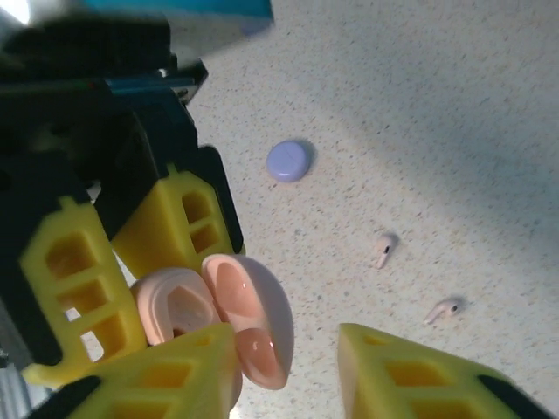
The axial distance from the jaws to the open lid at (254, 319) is 9 millimeters.
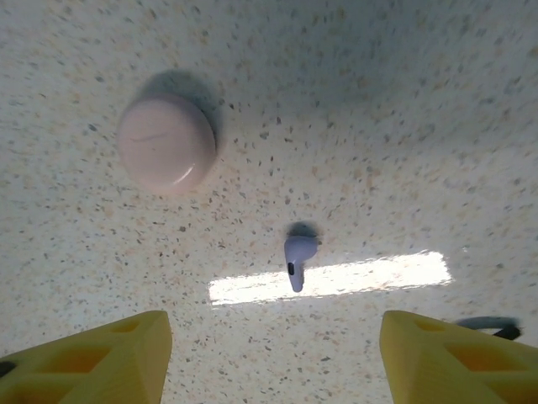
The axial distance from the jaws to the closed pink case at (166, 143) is 80 millimeters.
